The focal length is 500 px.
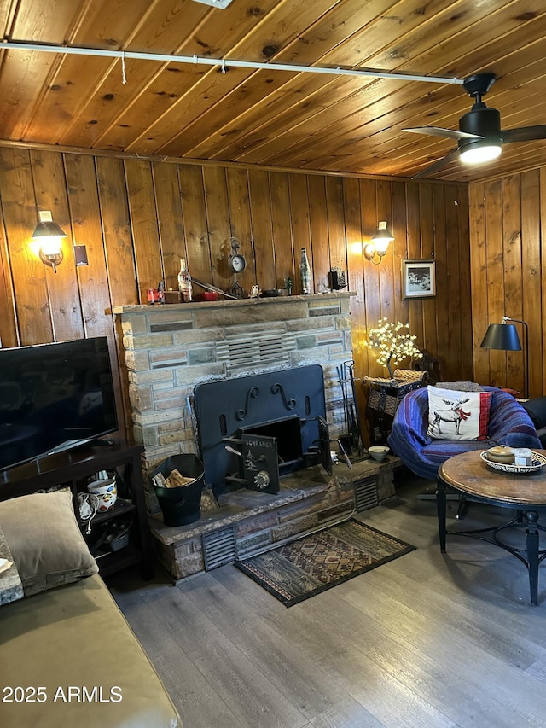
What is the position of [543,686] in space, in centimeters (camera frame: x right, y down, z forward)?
(104, 124, 193)

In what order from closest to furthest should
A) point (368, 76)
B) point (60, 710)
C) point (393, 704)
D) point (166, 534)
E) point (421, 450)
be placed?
point (60, 710)
point (393, 704)
point (368, 76)
point (166, 534)
point (421, 450)

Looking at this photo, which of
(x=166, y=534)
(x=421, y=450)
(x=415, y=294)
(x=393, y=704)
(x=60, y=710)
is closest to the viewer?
(x=60, y=710)

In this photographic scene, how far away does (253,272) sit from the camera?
368cm

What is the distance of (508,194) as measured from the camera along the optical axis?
455cm

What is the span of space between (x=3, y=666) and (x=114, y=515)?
1.35m

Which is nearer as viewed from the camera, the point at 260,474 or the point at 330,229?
the point at 260,474

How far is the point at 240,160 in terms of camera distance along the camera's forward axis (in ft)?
11.4

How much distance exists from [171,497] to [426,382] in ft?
8.10

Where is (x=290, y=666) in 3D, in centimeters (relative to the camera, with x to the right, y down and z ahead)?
(7, 128, 212)

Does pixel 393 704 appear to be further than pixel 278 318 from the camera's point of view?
No

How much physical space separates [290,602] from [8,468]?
1.54m

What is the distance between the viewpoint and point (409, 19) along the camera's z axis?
1792 millimetres

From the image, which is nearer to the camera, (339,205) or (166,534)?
(166,534)

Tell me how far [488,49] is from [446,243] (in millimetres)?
2831

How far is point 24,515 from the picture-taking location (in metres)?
1.90

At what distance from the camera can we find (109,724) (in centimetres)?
120

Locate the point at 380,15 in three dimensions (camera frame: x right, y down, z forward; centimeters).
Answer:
(38, -122, 176)

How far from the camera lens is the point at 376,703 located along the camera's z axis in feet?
6.21

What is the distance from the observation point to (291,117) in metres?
2.70

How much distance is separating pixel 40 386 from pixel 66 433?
0.30 metres

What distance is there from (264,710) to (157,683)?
2.49ft

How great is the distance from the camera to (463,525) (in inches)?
131
